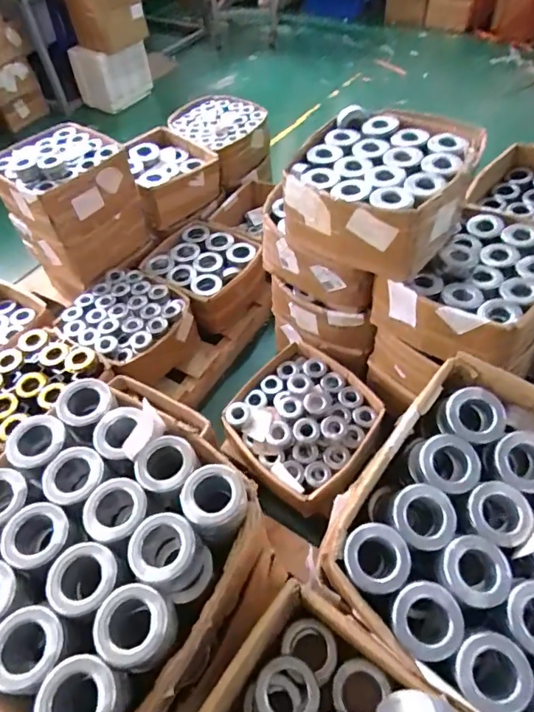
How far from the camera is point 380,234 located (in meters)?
0.889

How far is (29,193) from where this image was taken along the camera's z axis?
4.259ft

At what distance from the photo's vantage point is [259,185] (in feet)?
6.304

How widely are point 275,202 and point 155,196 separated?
1.932 feet

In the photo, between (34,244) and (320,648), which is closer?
(320,648)

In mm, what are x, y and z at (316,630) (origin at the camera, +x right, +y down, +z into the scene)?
(61, 340, 570)

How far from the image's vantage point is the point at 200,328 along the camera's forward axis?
1.574 metres

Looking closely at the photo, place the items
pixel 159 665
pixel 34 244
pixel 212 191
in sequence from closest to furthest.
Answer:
1. pixel 159 665
2. pixel 34 244
3. pixel 212 191

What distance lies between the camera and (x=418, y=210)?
841 mm

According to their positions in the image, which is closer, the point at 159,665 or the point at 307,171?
the point at 159,665

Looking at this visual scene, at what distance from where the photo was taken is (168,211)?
1.711 meters

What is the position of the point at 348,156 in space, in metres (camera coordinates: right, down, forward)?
(0.182, -0.445, 1.025)

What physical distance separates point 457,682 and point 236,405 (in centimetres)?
82.2

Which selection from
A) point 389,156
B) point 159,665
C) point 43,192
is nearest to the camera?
point 159,665

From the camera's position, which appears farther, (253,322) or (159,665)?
(253,322)

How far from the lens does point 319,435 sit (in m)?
1.109

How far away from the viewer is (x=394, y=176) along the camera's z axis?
94.0 centimetres

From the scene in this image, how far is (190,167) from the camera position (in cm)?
179.4

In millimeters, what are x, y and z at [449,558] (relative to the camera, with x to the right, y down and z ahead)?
(197, 218, 495)

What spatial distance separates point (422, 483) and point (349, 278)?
627 mm

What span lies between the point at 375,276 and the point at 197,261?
811mm

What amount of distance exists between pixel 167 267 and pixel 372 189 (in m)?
0.909

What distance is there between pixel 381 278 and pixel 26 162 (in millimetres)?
1076
